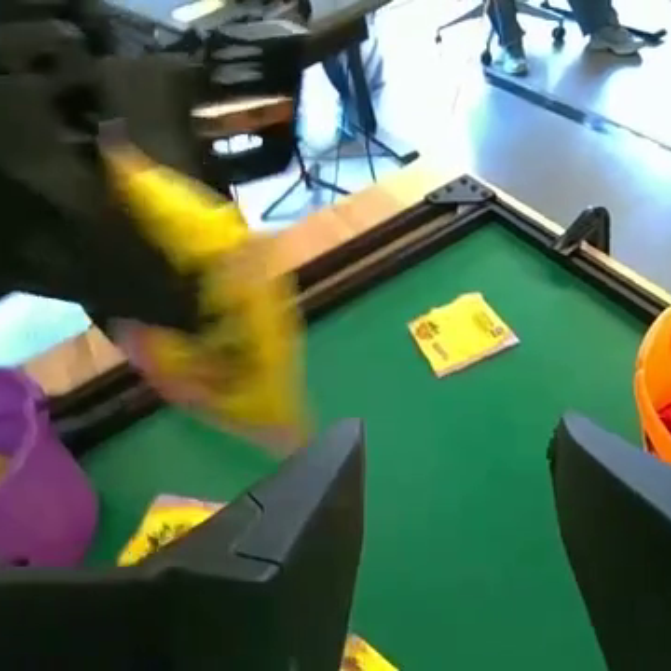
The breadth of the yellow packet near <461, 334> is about 0.079 m.
